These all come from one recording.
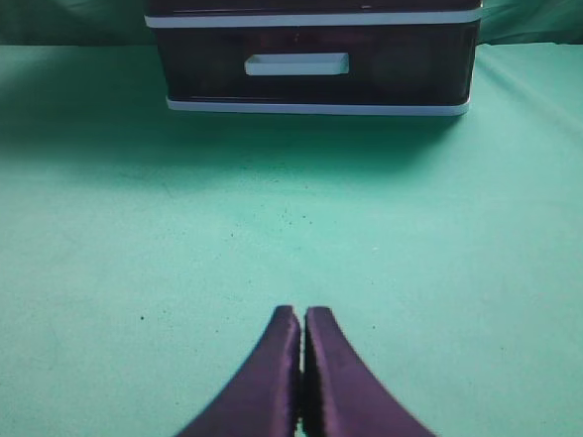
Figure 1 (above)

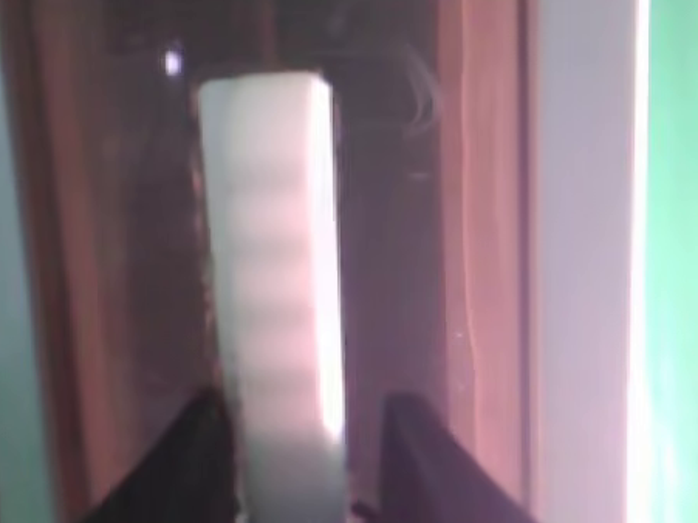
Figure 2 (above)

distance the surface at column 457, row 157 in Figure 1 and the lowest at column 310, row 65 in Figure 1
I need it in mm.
About 159 millimetres.
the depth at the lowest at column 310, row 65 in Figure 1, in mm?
About 453 millimetres.
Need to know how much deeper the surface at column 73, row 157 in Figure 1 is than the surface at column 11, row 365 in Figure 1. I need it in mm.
About 190 millimetres.
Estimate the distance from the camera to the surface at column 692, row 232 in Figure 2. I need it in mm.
About 336 millimetres.
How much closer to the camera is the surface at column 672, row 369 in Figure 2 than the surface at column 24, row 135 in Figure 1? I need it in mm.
192 millimetres.
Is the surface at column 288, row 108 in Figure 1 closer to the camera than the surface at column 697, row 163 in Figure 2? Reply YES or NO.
NO.
